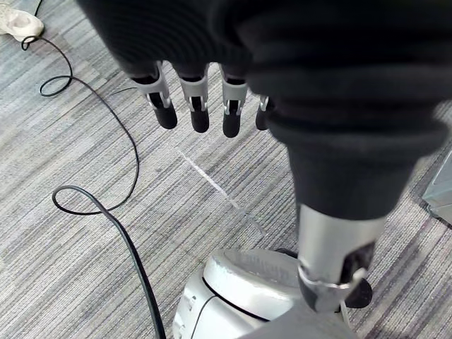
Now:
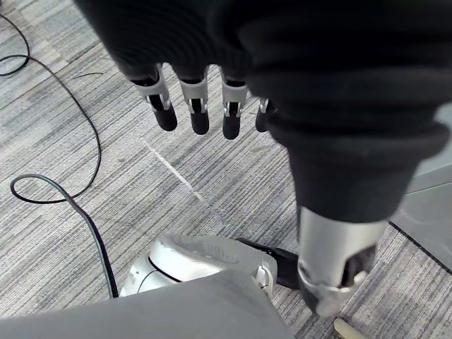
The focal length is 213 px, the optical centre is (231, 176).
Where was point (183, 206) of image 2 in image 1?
[219, 215]
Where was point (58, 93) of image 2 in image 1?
[98, 109]
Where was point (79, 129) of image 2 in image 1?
[118, 142]
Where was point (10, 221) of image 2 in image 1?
[58, 231]
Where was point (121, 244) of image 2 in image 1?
[159, 253]
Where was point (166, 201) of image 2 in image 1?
[202, 210]
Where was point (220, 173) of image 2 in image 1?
[256, 179]
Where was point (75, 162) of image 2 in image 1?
[116, 173]
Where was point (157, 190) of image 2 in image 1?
[192, 198]
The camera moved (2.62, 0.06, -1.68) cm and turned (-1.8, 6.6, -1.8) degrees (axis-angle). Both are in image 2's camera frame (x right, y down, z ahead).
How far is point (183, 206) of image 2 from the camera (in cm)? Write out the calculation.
Match in image 1: (219, 215)
Lens distortion: small
With the camera's turn undone = (219, 215) rotated by (1.8, -6.6, 1.8) degrees = (193, 208)
Shift in x = 193 - 183 = 10 px
Pixels from centre = 193 - 231 = -38 px
Depth = (focal length * move right - pixels from centre * move ahead) / shift = (213 * 2.62 - (-38) * (-1.68)) / 10 = (558.06 - 63.84) / 10 = 494.22 / 10 = 49.4 cm
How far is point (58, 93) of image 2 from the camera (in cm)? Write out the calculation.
Match in image 1: (98, 109)
Lens distortion: small
With the camera's turn undone = (98, 109) rotated by (1.8, -6.6, 1.8) degrees = (62, 91)
Shift in x = 62 - 58 = 4 px, too small to triangulate
Depth: about 55.3 cm
